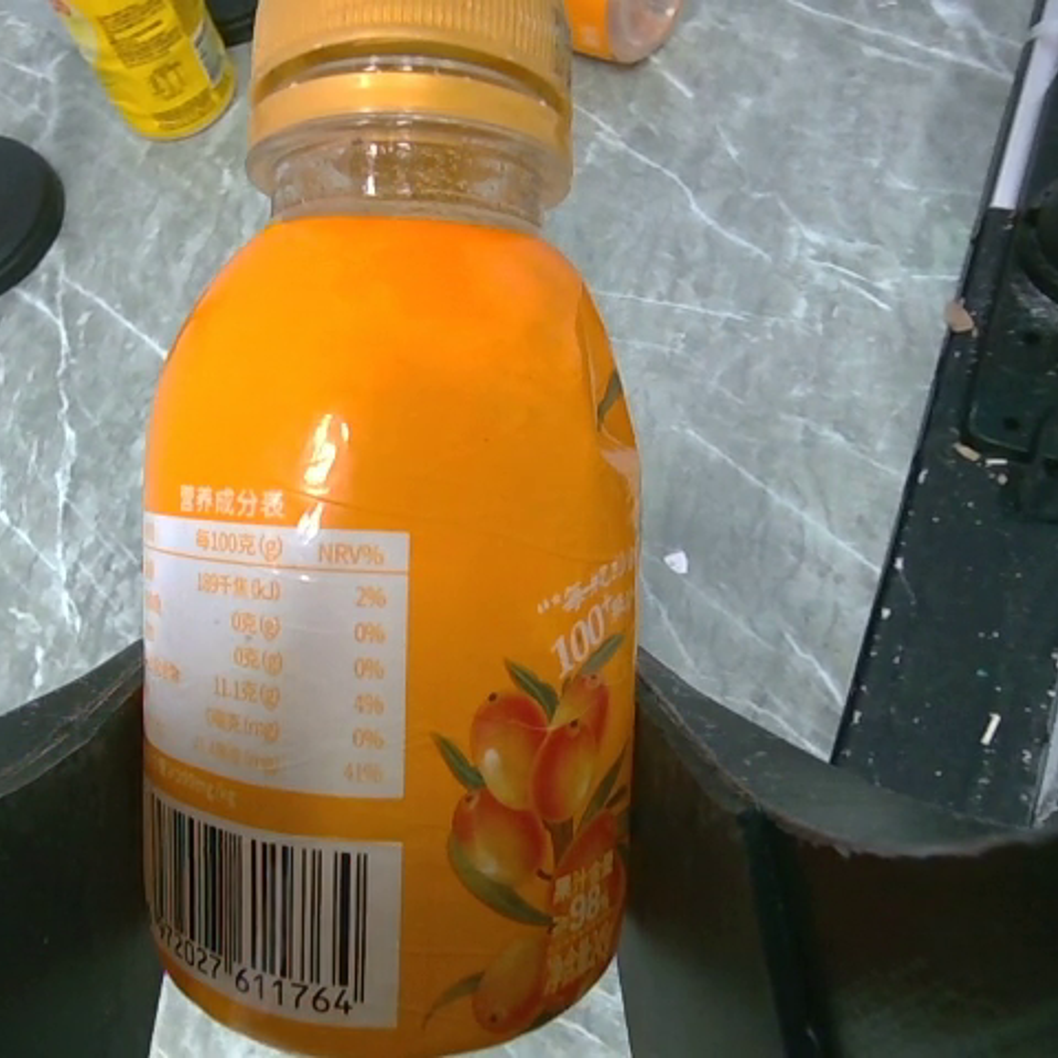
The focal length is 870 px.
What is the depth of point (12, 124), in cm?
49.8
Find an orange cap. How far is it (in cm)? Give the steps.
Location: (311, 76)
Endpoints: (252, 84), (569, 84)
Apparent span = 569 - 252 = 317 px
True span ≈ 3.6 cm
Depth = focal length · true span / apparent span = 870 · 3.6 / 317 = 9.9 cm
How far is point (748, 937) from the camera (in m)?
0.069
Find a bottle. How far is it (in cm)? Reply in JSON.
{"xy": [389, 527], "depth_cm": 8.2}
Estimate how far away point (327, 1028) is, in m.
0.086
